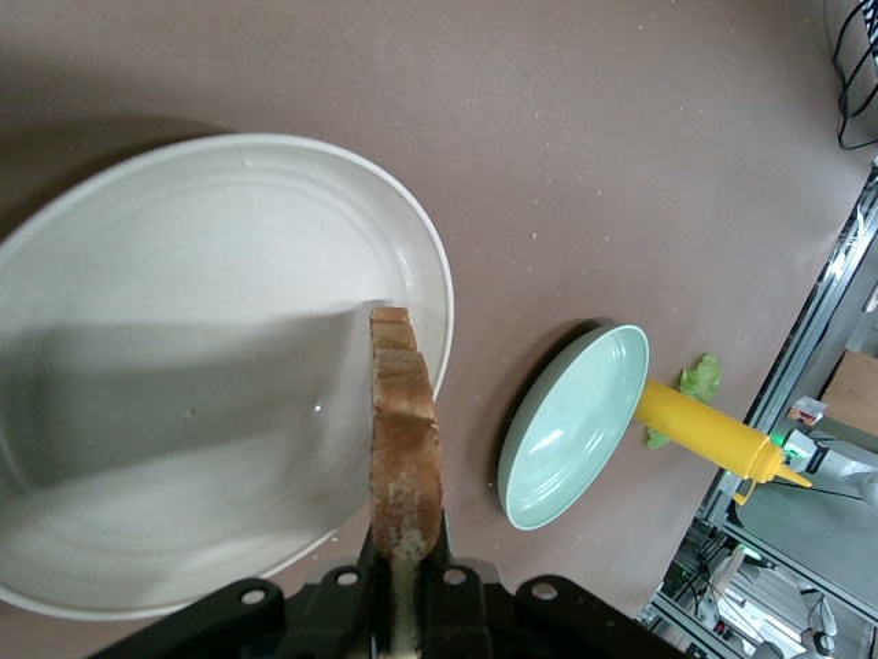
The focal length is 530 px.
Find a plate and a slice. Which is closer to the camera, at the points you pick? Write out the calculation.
Plate: at (165, 385), depth ≈ 19.3 cm
Slice: at (405, 440), depth ≈ 12.9 cm
Comparison: 12.9 < 19.3
Answer: slice
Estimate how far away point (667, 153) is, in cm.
40.9
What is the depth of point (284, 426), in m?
0.240
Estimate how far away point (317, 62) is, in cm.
19.1
